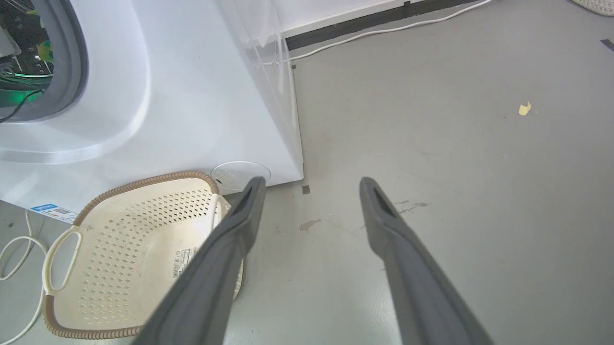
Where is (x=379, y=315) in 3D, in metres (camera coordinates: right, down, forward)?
(0.120, 0.233, 0.368)

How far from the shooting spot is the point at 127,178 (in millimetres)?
425

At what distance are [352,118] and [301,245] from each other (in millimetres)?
338

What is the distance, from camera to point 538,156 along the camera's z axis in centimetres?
43.6

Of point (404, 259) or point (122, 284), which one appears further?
point (122, 284)

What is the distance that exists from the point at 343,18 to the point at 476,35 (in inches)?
15.32

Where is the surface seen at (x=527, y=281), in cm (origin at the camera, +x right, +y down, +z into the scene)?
(34.7, 17.4, 34.5)

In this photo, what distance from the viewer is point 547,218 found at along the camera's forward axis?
1.248 ft

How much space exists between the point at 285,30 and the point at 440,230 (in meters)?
0.737

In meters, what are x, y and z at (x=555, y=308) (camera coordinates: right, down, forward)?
(0.371, 0.205, 0.319)

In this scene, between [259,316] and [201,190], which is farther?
[201,190]

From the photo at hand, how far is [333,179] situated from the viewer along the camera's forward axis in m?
0.520

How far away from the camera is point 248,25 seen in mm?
294

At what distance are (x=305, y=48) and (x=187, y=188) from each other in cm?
62.0

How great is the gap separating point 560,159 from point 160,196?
30.66 inches

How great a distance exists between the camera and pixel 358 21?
29.30 inches

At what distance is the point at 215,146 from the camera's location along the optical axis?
37.7 cm

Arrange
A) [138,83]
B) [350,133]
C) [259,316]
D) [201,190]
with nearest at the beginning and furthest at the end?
[138,83] < [259,316] < [201,190] < [350,133]

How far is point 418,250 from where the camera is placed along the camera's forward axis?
74mm

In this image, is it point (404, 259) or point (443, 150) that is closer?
point (404, 259)

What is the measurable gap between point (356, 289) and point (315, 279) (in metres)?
0.073

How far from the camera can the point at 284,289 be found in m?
0.425

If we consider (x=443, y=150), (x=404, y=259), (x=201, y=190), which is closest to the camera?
(x=404, y=259)
